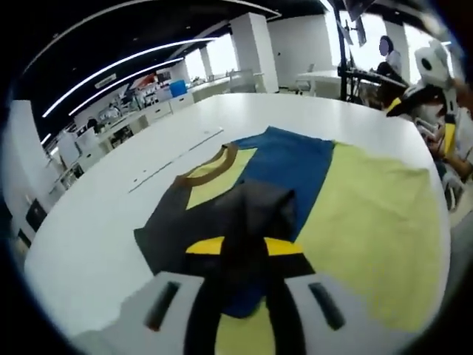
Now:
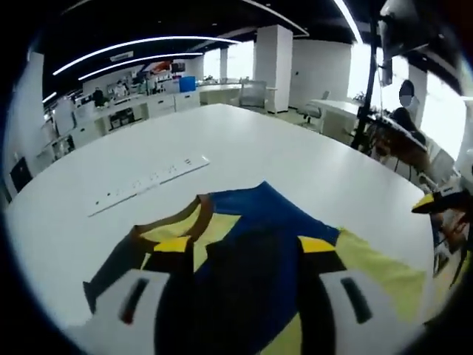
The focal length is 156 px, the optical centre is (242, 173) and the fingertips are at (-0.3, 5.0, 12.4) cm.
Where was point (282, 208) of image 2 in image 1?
[287, 137]
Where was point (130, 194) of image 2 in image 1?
[165, 163]
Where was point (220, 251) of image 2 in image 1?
[247, 170]
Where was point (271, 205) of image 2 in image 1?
[279, 137]
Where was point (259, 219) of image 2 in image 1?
[272, 146]
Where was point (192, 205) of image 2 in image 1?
[220, 152]
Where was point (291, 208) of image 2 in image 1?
[294, 135]
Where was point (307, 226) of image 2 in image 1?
[309, 143]
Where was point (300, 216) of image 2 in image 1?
[302, 138]
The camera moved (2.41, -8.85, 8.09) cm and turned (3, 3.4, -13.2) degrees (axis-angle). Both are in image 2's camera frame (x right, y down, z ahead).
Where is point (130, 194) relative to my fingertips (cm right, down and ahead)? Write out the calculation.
Same point in image 1: (165, 163)
Lens distortion: too large to triangulate
Depth by eye ≈ 24.4 cm
Right of the camera ≈ -21.8 cm
Down from the camera ≈ 4.0 cm
Offset = (right, down, depth) − fingertips = (-21.8, 4.0, 24.4) − (-0.3, 5.0, 12.4) = (-21.5, -1.0, 12.0) cm
Between the fingers? no
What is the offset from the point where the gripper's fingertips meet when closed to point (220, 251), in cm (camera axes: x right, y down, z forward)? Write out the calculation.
Same point in image 1: (247, 170)
Lens distortion: too large to triangulate
Depth by eye ≈ 17.1 cm
Right of the camera ≈ -2.7 cm
Down from the camera ≈ 9.4 cm
Offset = (right, down, depth) − fingertips = (-2.7, 9.4, 17.1) − (-0.3, 5.0, 12.4) = (-2.4, 4.4, 4.7) cm
Between the fingers? no
